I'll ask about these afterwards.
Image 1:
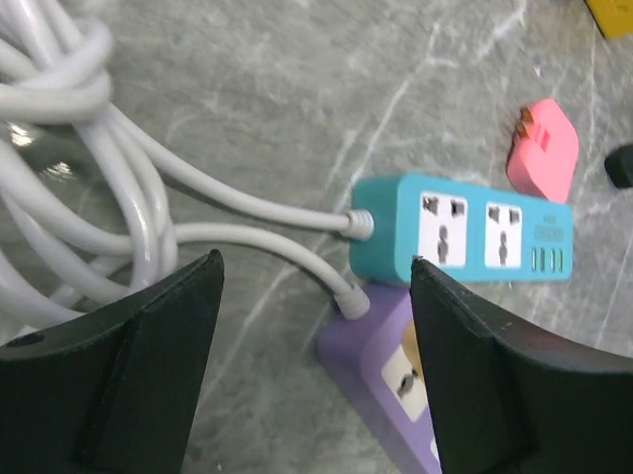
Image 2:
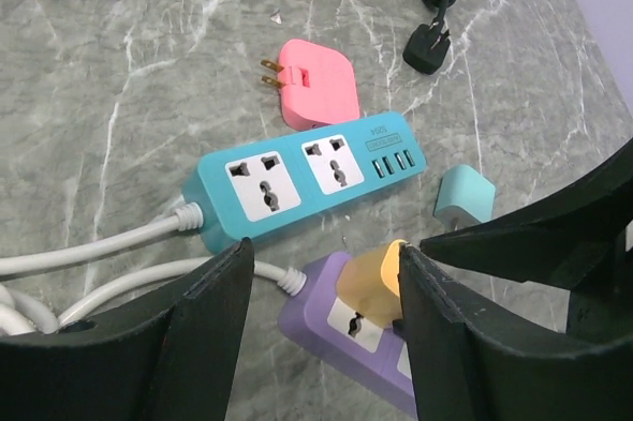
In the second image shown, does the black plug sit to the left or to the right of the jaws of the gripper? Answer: Right.
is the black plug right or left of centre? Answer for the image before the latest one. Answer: Right.
